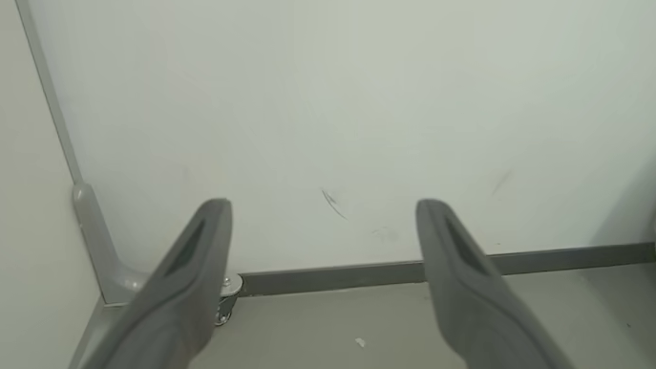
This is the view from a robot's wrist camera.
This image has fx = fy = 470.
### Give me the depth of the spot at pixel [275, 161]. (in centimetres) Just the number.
65.9

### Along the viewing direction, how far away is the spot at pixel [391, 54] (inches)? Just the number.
23.1

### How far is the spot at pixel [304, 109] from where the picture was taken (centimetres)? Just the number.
61.9

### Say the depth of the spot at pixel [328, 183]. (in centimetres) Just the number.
68.6

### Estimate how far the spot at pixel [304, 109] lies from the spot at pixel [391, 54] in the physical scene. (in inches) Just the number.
5.3

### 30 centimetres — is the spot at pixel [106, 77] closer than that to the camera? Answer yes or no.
no

